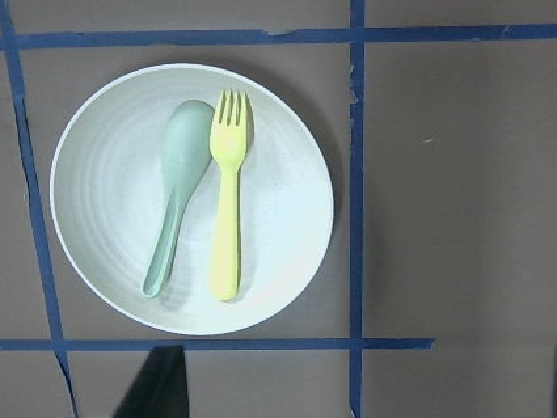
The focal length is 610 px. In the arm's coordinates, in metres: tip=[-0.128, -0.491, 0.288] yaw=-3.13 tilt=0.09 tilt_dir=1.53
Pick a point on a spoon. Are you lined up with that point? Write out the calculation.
Spoon: at (188, 127)
Where the gripper would land: (351, 138)
Error right in the picture ≈ -0.113 m
Error up in the picture ≈ 0.011 m
Picture right, in the arm's axes = (cos(yaw), sin(yaw)) = (cos(-3.13), sin(-3.13)) = (-1.000, -0.012)
Picture up, in the arm's axes = (-sin(yaw), cos(yaw)) = (0.012, -1.000)
Move = error right * picture right + error up * picture up = -0.113 * (-1.000, -0.012) + 0.011 * (0.012, -1.000) = (0.113, -0.010) m
New position = tip + move = (-0.128, -0.491) + (0.113, -0.010) = (-0.015, -0.501) m
Length of the move = sqrt(0.113^2 + (-0.010)^2) = 0.113 m
Lined up (within 0.02 m)? 0.113 >= 0.02, so no
